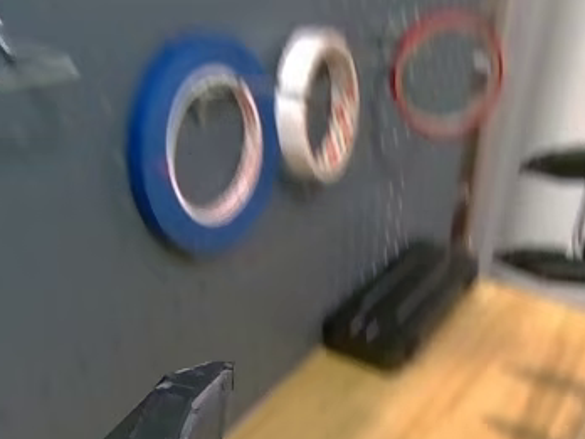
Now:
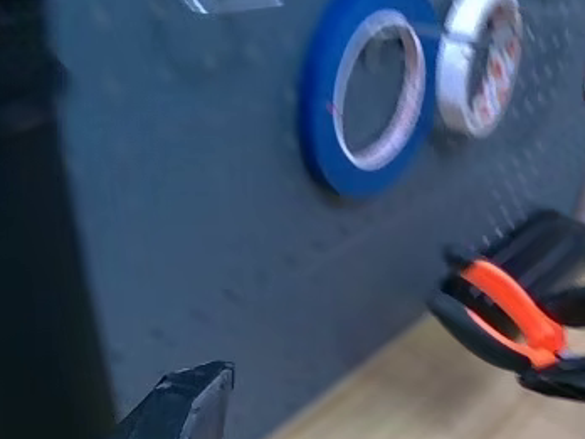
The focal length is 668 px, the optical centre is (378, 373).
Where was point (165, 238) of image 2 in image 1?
out of view
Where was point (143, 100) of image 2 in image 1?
out of view
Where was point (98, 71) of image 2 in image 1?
out of view
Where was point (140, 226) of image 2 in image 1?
out of view
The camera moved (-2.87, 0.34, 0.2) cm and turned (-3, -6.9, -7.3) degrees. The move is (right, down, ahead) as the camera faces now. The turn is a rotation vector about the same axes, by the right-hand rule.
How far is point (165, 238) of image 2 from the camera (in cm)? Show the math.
Match in image 1: out of view, so can't triangulate
Depth ≈ 29.7 cm
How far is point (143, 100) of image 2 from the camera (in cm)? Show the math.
Match in image 1: out of view, so can't triangulate
Depth ≈ 25.8 cm
